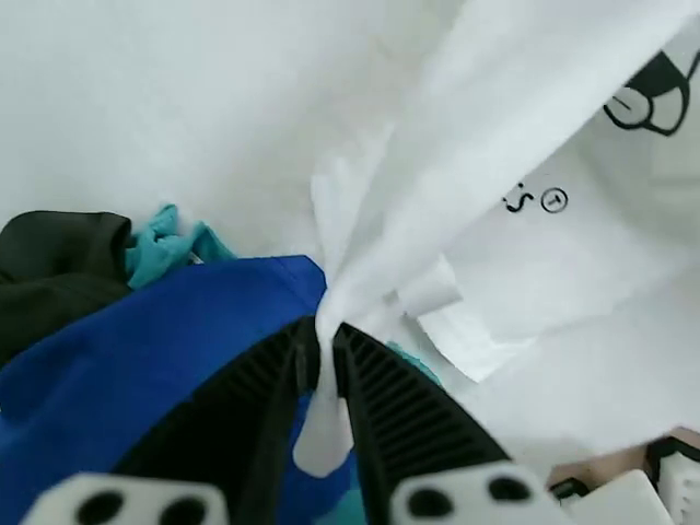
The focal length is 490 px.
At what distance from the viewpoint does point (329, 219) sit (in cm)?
25.3

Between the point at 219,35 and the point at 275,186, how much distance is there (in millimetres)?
77

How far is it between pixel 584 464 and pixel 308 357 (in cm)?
21.6

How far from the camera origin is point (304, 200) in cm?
25.5

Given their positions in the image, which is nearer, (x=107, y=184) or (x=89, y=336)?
(x=89, y=336)

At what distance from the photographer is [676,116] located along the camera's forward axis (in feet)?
0.715

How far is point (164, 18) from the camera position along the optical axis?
24.6 centimetres

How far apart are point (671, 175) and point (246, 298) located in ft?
0.681

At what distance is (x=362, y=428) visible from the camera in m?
0.093

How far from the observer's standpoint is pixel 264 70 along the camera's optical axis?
0.796ft

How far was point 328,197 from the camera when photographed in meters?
0.251

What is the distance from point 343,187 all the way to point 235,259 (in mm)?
67

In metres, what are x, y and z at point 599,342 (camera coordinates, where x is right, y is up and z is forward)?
(0.125, -0.041, 0.249)

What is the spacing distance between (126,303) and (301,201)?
3.80 inches

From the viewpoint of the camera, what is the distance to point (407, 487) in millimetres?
75

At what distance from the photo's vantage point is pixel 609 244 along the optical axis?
0.237 m

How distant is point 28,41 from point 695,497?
0.414 m

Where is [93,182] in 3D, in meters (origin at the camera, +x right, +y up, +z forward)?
(-0.140, 0.044, 0.272)

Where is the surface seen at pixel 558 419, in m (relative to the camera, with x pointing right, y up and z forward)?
(0.110, -0.083, 0.262)

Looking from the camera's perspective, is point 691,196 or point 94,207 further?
point 94,207
